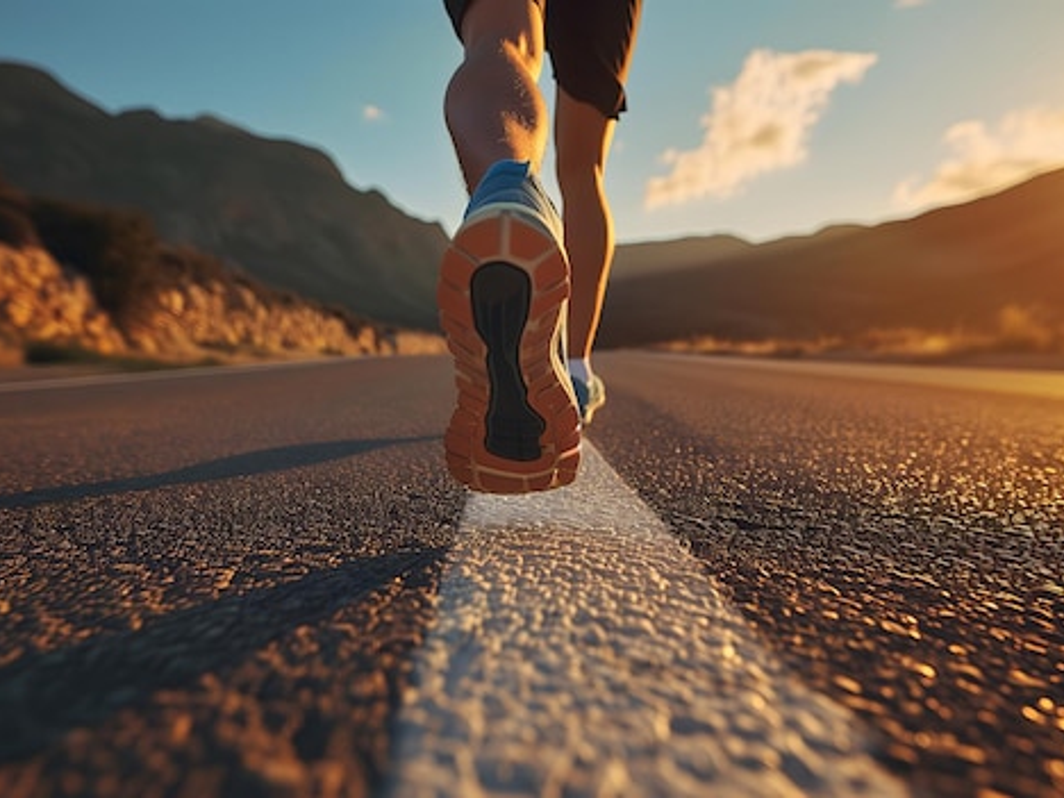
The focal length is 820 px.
The distance from the camera to the running shoe at (510, 339) is 72.1 centimetres.
The distance from the camera to the spot at (555, 455) is 74.2 centimetres.
The distance from the camera to the spot at (474, 280) is 71.5 centimetres.
The distance from the camera to the spot at (485, 455) is 73.8 centimetres.
The distance from the camera to the spot at (492, 76) is 76.1 centimetres.
The running shoe at (510, 339) and the spot at (555, 455) are 11.2 centimetres apart.
The spot at (492, 76) lies at a distance from the spot at (474, 280) of about 20.1 centimetres.
